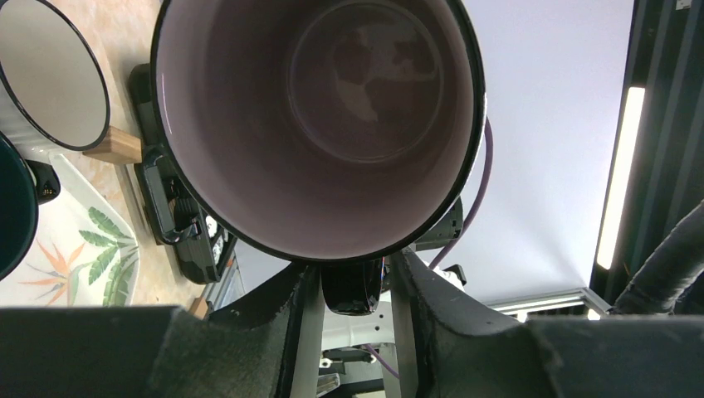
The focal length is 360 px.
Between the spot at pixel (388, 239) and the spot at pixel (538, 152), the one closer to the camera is the spot at pixel (388, 239).
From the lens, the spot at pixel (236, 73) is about 121 millimetres away.
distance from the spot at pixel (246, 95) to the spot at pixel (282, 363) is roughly 96 millimetres
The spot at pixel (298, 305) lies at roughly 81 millimetres from the camera.
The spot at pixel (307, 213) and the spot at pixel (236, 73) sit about 53 millimetres from each other.
